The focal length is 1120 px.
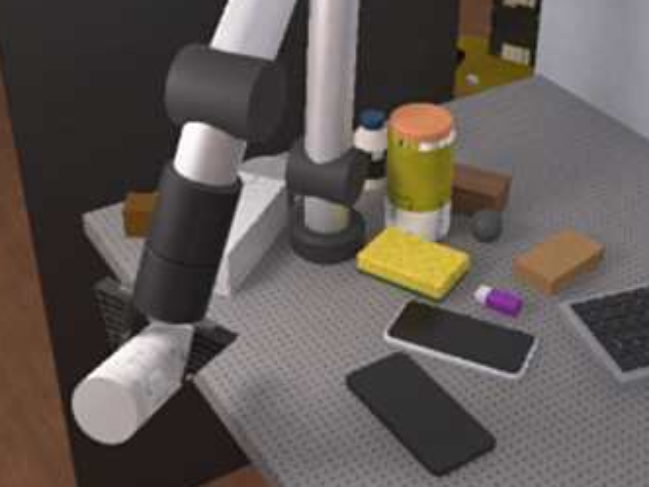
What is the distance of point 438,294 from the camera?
1.23 metres

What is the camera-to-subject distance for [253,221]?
126.1 cm

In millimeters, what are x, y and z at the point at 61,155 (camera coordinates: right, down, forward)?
(-374, -125, 1592)

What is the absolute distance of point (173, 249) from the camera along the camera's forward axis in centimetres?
91.4

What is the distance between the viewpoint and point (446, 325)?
1.19 m

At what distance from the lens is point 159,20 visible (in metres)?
1.56

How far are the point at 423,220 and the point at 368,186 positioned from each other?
14.1 cm

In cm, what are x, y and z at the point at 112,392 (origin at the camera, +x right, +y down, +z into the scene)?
(-17.1, 11.9, 91.3)

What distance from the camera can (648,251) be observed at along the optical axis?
1309 mm

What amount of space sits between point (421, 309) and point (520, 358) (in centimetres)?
12.5

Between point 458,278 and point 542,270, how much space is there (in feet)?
0.31

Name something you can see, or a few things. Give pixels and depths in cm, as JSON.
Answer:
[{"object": "sponge", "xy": [413, 265], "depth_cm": 124.9}, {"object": "jar", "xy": [419, 171], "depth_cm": 125.8}, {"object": "phone", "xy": [421, 413], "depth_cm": 108.5}, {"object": "bottle", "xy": [374, 145], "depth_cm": 138.2}]

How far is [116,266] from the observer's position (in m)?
1.32

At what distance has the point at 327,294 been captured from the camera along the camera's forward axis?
4.097 feet
